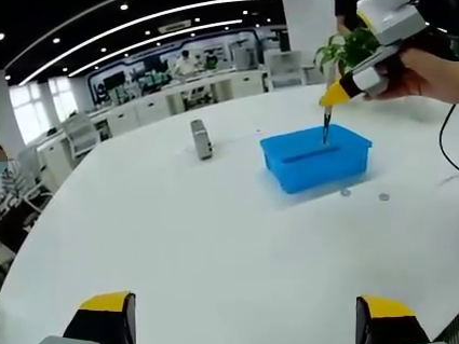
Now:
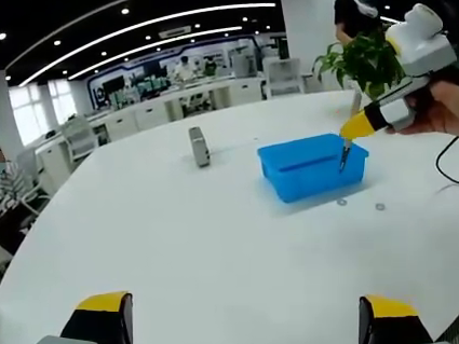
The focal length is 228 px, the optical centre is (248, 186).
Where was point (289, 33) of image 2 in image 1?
[290, 26]
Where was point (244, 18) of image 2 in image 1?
[244, 12]
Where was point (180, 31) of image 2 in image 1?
[180, 26]
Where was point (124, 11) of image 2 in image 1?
[123, 7]
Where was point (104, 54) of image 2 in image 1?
[103, 50]
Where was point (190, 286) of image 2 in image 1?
[194, 279]
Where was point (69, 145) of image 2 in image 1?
[71, 141]
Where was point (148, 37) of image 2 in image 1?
[147, 32]
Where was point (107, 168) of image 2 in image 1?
[109, 163]
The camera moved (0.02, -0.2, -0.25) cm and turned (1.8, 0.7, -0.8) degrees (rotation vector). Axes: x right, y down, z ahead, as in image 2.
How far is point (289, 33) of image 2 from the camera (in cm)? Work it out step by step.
Match in image 1: (290, 26)
Lens distortion: too large to triangulate
Depth by eye ~ 311.5 cm
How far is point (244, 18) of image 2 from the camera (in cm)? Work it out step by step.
Match in image 1: (244, 12)
Lens distortion: too large to triangulate
Depth by eye ~ 426.7 cm
